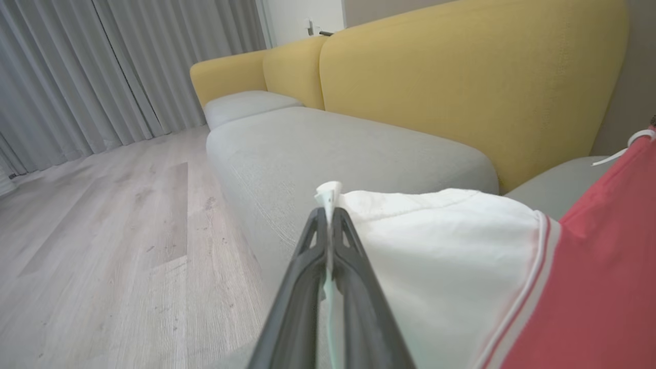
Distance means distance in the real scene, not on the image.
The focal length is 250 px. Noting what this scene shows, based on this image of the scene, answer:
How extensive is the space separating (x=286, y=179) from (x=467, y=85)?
518 mm

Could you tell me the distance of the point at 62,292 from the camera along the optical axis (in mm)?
856

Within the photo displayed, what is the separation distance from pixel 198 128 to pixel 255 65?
3.672 ft

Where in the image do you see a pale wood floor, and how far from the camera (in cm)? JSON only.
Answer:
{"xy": [102, 231], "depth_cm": 119.5}

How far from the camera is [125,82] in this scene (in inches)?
100.98

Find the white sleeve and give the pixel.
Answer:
[441, 266]

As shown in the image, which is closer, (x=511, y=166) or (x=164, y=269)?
(x=511, y=166)

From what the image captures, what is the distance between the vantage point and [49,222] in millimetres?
1368

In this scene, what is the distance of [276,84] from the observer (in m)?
2.04

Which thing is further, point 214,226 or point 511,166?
point 214,226

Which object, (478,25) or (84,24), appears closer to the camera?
(478,25)

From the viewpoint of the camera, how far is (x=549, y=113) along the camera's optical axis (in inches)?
20.32

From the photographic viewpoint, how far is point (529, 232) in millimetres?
190

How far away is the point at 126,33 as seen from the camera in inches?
94.78

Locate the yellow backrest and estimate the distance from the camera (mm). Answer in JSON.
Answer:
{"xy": [460, 77], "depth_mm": 644}

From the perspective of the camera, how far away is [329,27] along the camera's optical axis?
5.437 feet

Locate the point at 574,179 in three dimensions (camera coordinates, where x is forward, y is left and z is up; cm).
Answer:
(40.7, -41.7, 2.7)

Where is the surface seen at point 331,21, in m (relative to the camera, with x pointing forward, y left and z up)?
(1.610, -0.025, 1.133)

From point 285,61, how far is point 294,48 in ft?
0.50

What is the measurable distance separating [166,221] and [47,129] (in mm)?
2542
